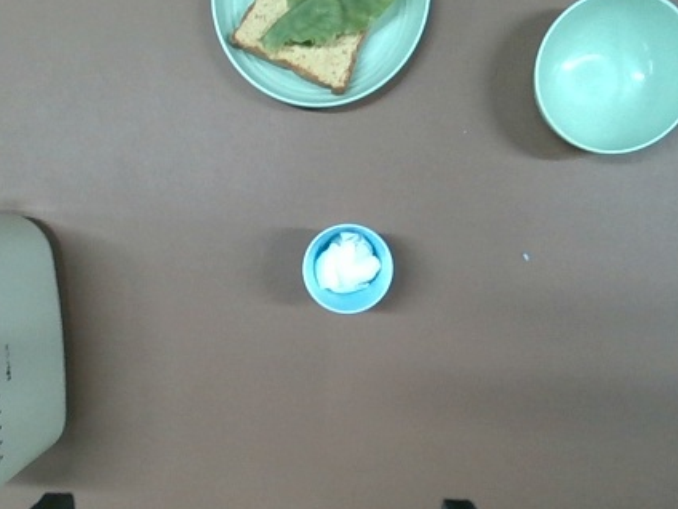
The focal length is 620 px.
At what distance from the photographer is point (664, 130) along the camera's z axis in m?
0.561

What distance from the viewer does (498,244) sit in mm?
615

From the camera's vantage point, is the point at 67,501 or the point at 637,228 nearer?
the point at 67,501

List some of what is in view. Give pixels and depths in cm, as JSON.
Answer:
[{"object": "green bowl", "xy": [616, 69], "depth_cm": 58.8}, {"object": "toaster", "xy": [5, 356], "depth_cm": 51.5}]

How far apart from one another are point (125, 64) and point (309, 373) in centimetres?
35.8

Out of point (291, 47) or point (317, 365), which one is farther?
point (317, 365)

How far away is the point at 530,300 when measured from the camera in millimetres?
617

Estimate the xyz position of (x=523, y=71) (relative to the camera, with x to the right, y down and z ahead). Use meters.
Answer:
(0.171, -0.170, 0.603)

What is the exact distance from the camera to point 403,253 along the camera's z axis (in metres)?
0.618

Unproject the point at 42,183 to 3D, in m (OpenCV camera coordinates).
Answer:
(-0.304, -0.073, 0.621)

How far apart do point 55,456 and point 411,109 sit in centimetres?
52.1

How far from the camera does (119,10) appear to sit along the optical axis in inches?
23.90

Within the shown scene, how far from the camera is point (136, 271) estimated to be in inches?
24.62

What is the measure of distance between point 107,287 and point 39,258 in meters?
0.074

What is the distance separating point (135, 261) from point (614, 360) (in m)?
0.489

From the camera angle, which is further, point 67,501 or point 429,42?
point 429,42

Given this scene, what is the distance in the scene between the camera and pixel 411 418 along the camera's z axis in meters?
0.629

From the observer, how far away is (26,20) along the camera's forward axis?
24.00 inches
